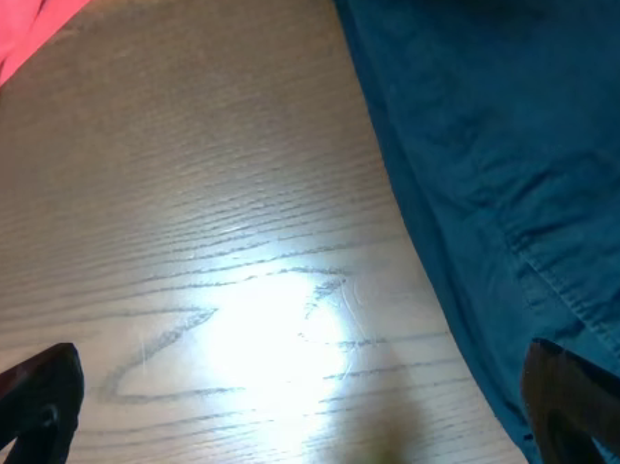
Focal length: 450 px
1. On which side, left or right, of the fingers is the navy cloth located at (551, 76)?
Relative to the end effector, the navy cloth located at (551, 76) falls on the right.
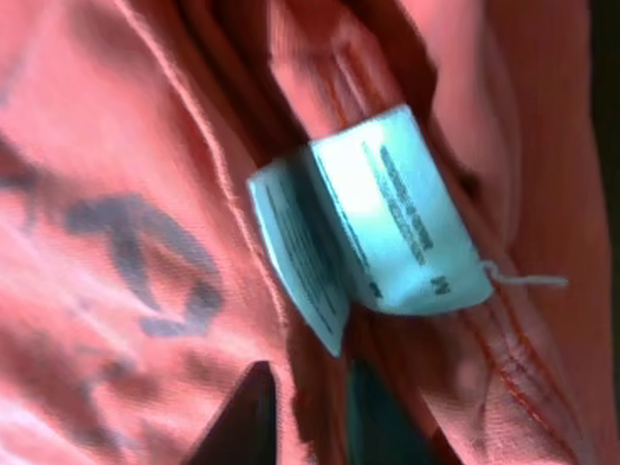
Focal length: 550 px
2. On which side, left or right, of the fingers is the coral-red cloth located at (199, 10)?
Relative to the end effector, the coral-red cloth located at (199, 10) falls on the left.
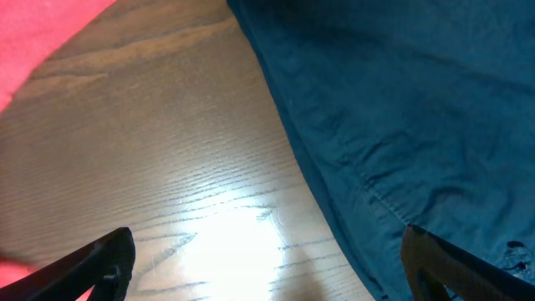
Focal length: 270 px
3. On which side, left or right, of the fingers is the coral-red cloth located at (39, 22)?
Relative to the end effector, the coral-red cloth located at (39, 22) falls on the left.
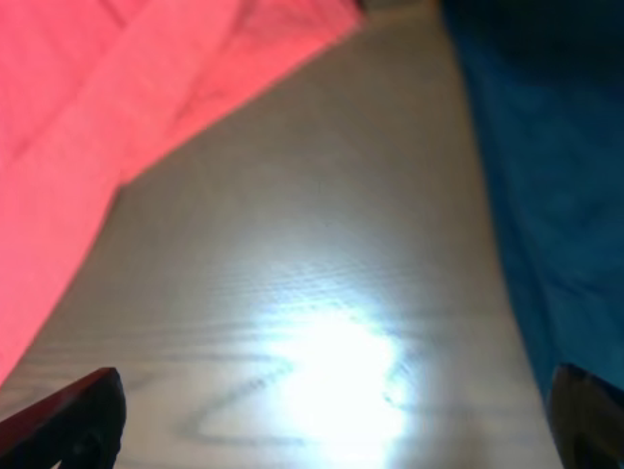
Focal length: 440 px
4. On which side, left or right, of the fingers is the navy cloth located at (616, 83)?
Relative to the end effector, the navy cloth located at (616, 83) falls on the right.
